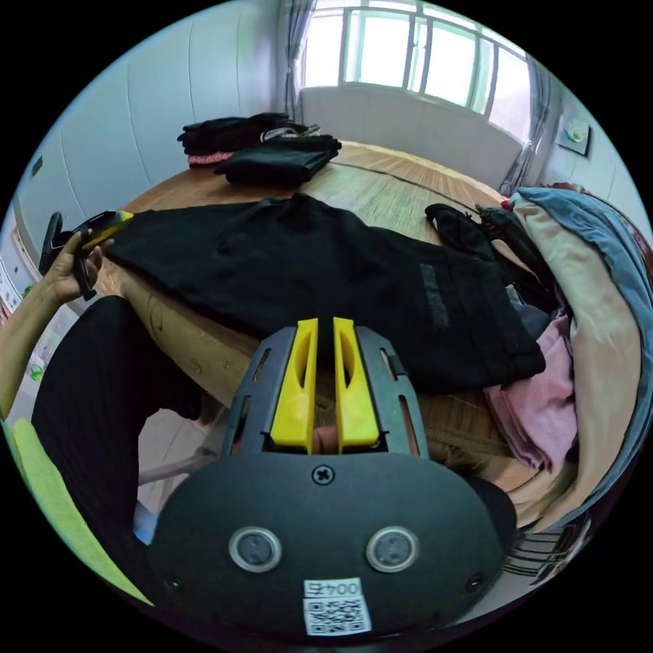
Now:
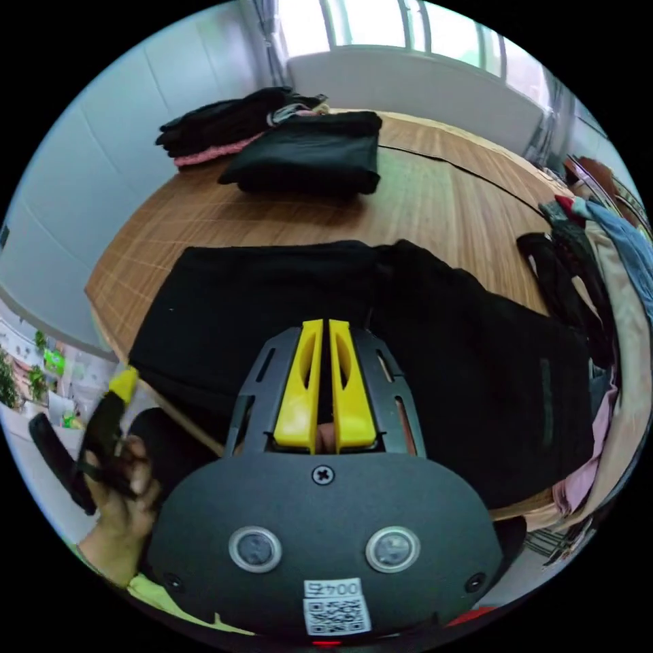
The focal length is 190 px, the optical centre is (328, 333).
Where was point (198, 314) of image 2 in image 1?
[173, 231]
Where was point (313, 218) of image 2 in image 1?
[263, 196]
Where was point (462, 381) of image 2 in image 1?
[320, 255]
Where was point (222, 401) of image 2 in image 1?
[166, 263]
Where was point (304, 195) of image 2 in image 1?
[265, 186]
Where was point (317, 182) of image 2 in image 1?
[272, 176]
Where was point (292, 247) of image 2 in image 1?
[241, 203]
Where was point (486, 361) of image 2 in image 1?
[345, 247]
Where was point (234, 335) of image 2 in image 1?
[189, 237]
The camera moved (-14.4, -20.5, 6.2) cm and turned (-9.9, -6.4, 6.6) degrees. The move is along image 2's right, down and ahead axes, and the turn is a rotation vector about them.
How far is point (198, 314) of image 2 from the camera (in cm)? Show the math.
In image 1: (173, 231)
Lens distortion: too large to triangulate
Depth by eye ≈ 22.9 cm
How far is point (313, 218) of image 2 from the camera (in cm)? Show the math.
In image 1: (263, 196)
Lens distortion: too large to triangulate
Depth by eye ≈ 29.7 cm
